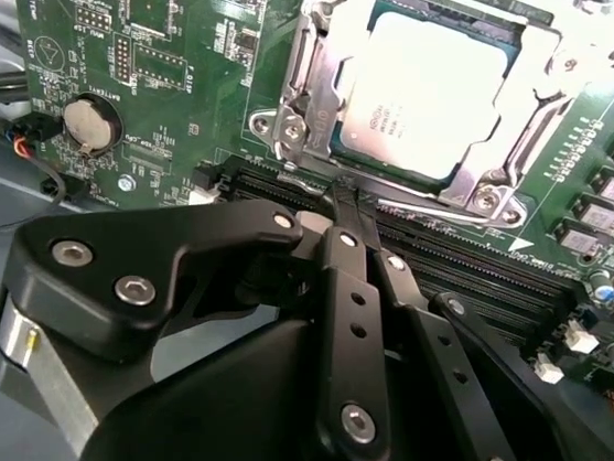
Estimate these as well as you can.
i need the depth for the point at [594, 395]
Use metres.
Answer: Approx. 0.183 m
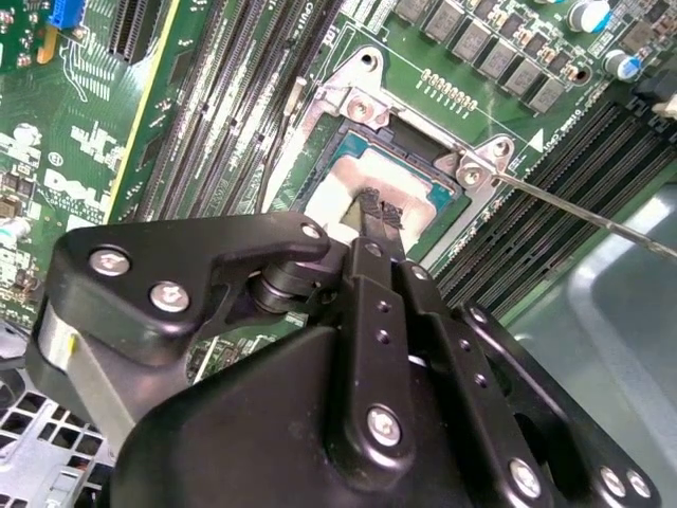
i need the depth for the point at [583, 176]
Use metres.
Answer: Approx. 0.150 m
